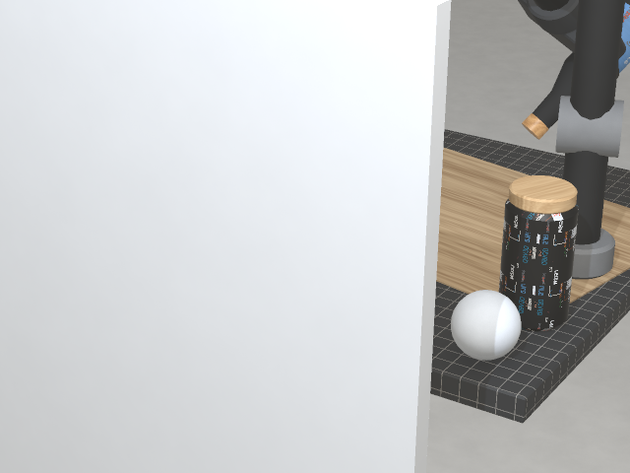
the jar at pixel <539, 249> vs the spot at <83, 121>, which is further away
Answer:
That's the jar at pixel <539, 249>.
the spot at <568, 94> vs the ball at pixel <485, 324>, which is further away
Answer:
That's the spot at <568, 94>.
the spot at <2, 433> vs the spot at <148, 40>, which is further away
Answer:
That's the spot at <2, 433>.
the spot at <570, 188> vs the spot at <236, 269>, which is further away
Answer:
That's the spot at <570, 188>.
Could you estimate how far the spot at <141, 399> is from the camera?
Answer:
Roughly 4.1 feet from the viewpoint.
